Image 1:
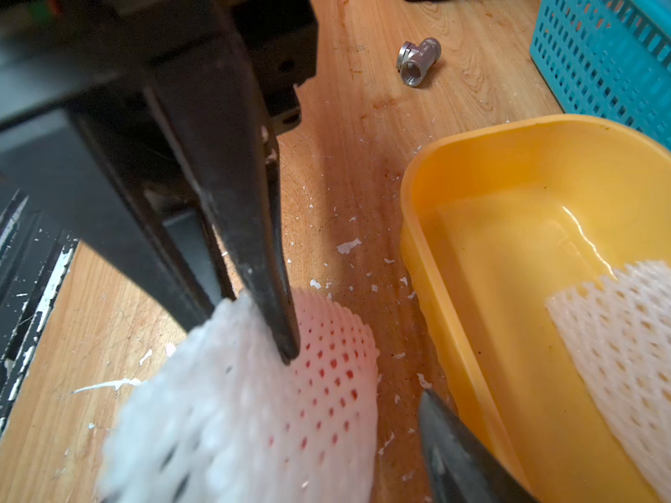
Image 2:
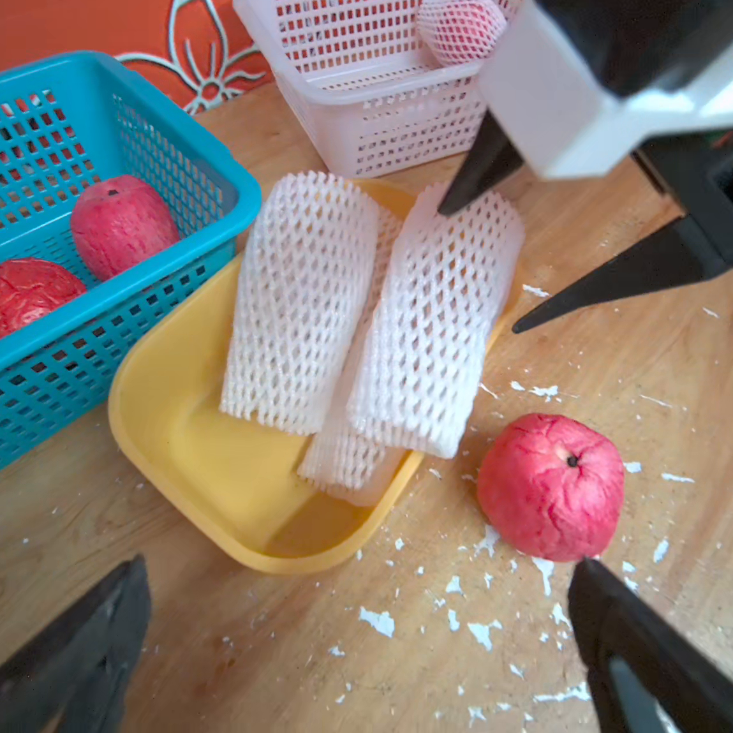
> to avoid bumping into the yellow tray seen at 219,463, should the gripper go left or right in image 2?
right
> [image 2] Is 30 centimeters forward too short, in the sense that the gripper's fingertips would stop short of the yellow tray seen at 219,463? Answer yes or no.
No.
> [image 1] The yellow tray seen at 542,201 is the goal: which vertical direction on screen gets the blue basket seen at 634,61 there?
down
